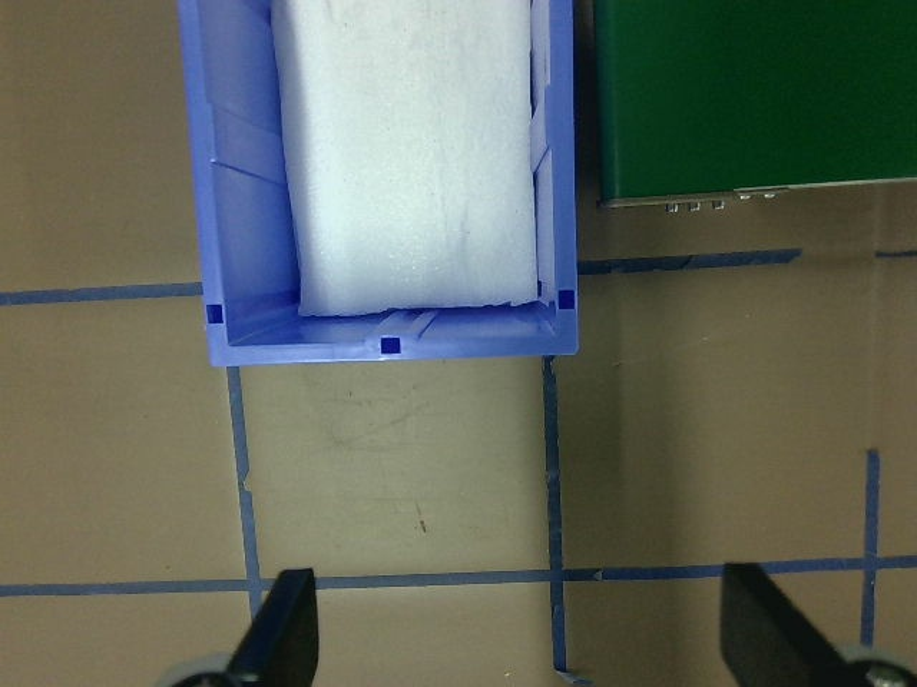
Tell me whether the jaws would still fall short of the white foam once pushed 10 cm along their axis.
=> yes
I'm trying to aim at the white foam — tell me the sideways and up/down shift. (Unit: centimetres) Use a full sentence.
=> To center the white foam on the tool axis, the gripper moves 5.2 cm to the left and 18.4 cm up.
